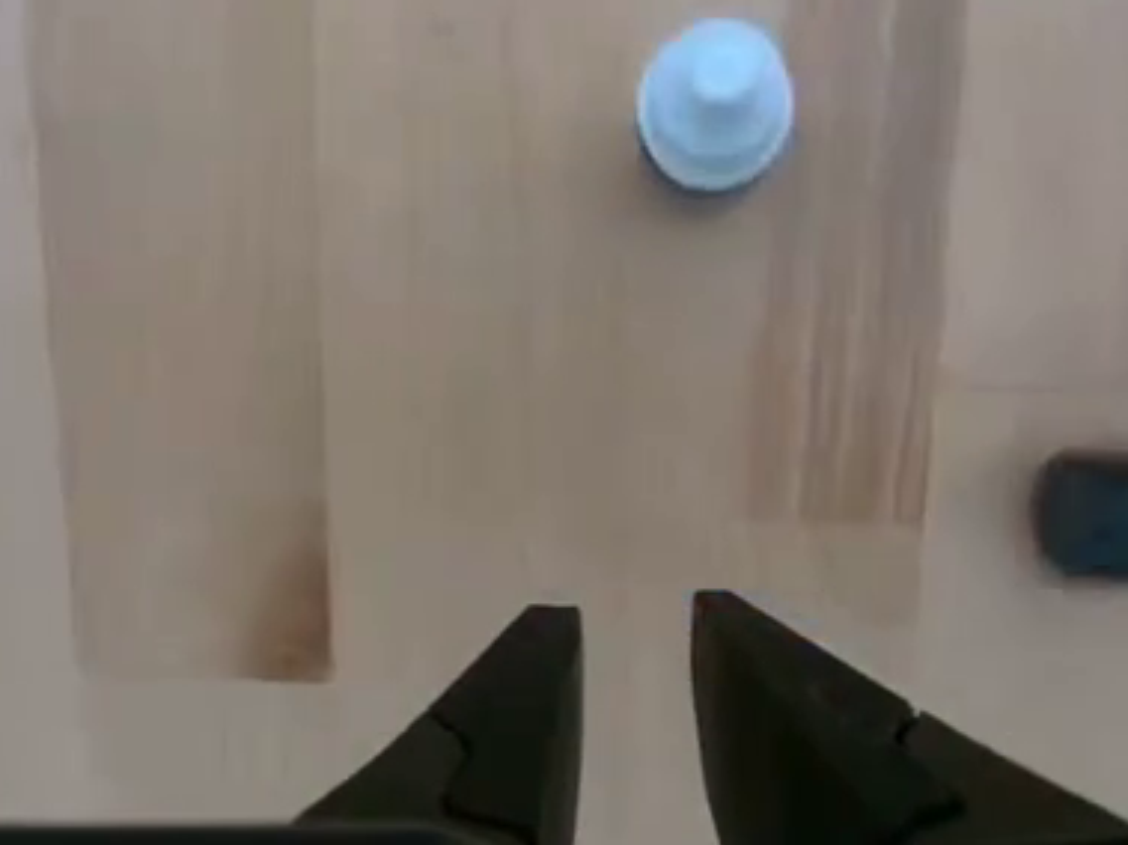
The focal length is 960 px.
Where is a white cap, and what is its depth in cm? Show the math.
Position in the image: (712, 87)
Endpoints: (650, 150), (781, 63)
Span in the image = √((781 - 650)² + (150 - 63)²) = 157 px
True span ≈ 1.9 cm
Depth = focal length × true span / span in the image = 960 × 1.9 / 157 = 11.6 cm
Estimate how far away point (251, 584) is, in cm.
15.9
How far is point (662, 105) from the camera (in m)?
0.119
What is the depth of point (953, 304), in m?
0.137
